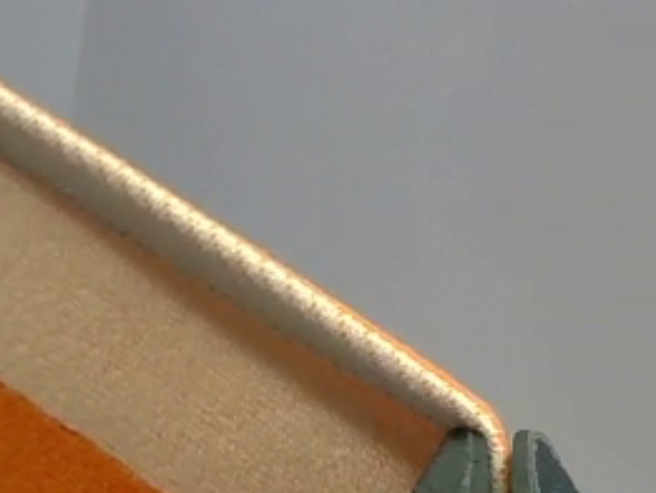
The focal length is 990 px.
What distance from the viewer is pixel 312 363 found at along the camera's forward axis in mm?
169

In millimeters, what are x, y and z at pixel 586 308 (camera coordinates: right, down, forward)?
(186, 44, 695)

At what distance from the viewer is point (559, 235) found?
69.7 cm

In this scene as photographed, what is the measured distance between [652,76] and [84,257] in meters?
0.53

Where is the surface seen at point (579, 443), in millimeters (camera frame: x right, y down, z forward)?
(189, 148, 720)

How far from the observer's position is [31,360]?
7.75 inches

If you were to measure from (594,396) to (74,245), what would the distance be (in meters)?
0.57

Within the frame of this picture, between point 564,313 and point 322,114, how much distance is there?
9.94 inches

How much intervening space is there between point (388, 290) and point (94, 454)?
0.62 metres

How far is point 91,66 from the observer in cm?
97.6

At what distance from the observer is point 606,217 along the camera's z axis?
2.206ft

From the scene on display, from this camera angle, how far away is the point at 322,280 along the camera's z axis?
2.761 feet

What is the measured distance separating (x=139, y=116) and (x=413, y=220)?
30.1cm

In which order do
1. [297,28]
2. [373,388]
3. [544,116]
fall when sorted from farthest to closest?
[297,28] → [544,116] → [373,388]

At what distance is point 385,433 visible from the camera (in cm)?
16.3

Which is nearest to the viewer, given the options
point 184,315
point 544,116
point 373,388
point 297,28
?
point 373,388

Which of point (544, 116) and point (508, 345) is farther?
point (508, 345)

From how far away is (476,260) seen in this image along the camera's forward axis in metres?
0.74

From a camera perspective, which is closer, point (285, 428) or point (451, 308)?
point (285, 428)

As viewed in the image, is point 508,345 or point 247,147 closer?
point 508,345

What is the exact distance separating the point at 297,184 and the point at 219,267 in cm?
66.5

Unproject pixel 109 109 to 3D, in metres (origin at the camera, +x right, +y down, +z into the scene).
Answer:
(-0.194, -0.123, 0.968)

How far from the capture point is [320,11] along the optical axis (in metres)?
0.80
